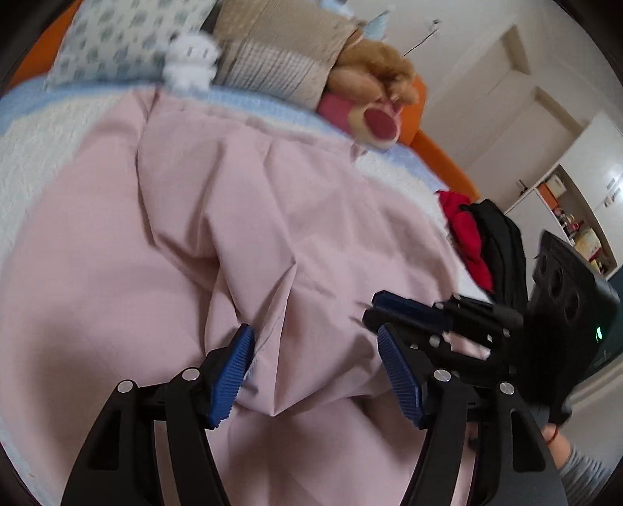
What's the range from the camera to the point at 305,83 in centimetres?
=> It's about 50.6 centimetres away.
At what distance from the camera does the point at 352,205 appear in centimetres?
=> About 24.8 centimetres from the camera.
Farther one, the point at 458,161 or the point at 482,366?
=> The point at 458,161 is the farther one.
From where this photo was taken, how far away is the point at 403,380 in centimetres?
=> It's 8.2 centimetres away.
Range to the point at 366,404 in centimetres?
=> Around 15.7 centimetres.
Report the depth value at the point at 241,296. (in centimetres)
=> 13.0 centimetres, roughly.
